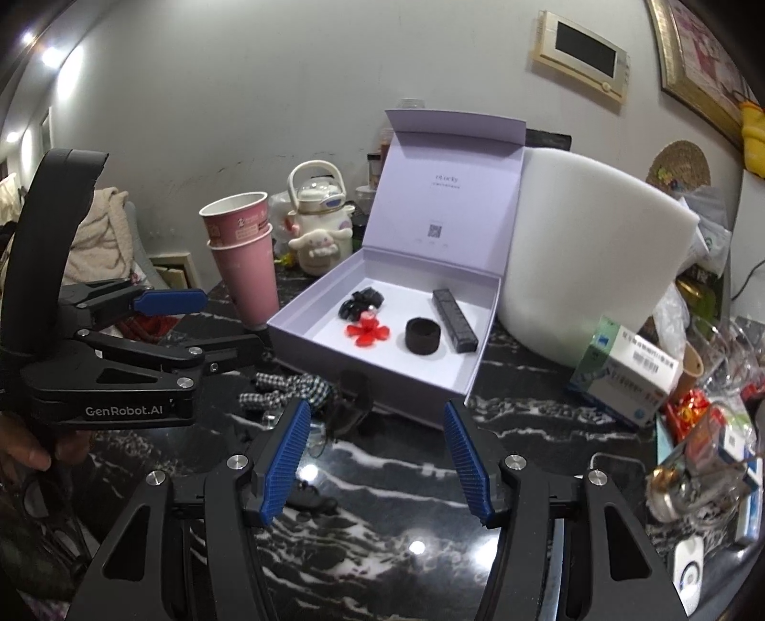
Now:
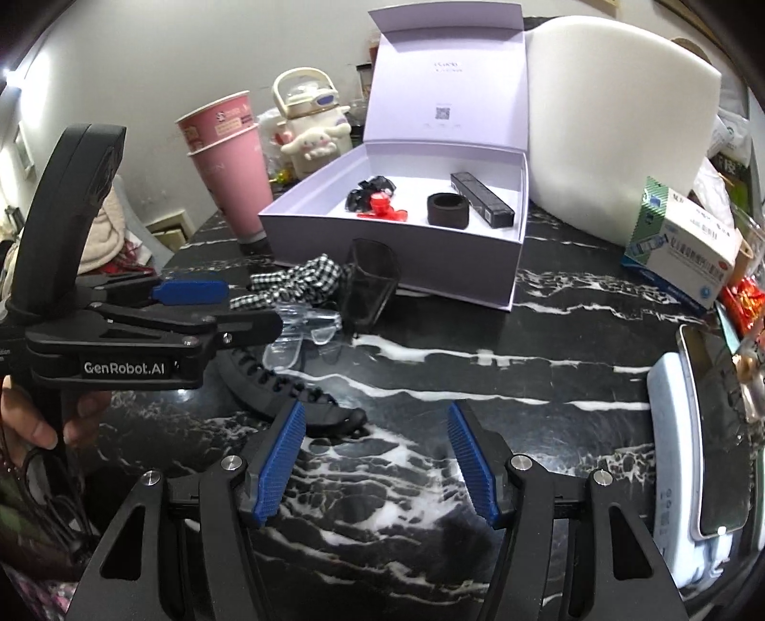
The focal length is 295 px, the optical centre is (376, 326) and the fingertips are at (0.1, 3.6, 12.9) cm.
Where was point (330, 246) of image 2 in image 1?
[323, 363]
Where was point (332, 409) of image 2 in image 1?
[314, 496]
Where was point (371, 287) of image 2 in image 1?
[353, 402]
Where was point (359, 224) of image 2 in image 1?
[347, 356]
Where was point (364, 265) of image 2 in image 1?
[348, 387]
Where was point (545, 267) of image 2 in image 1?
[494, 393]
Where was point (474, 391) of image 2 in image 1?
[415, 493]
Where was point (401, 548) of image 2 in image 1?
[353, 589]
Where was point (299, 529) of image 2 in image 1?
[285, 570]
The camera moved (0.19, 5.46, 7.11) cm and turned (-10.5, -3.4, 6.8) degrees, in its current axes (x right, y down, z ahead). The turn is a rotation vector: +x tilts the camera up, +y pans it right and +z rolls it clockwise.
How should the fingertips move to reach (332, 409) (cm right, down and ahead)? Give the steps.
In image 1: (314, 496)
Lens distortion: too large to triangulate
Depth by eye ≈ 15.5 cm
Right of the camera ≈ -2.4 cm
Down from the camera ≈ 4.5 cm
From the fingertips = (right, down, depth) - fingertips = (-2.4, 4.5, 15.5) - (0.1, 3.6, 12.9) = (-2.5, 0.9, 2.6) cm
Between the fingers? no
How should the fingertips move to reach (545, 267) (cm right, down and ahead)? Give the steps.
In image 1: (494, 393)
Lens distortion: too large to triangulate
Depth by eye ≈ 22.7 cm
Right of the camera ≈ 14.9 cm
Down from the camera ≈ -5.2 cm
From the fingertips = (right, down, depth) - fingertips = (14.9, -5.2, 22.7) - (0.1, 3.6, 12.9) = (14.8, -8.8, 9.8) cm
Between the fingers? no
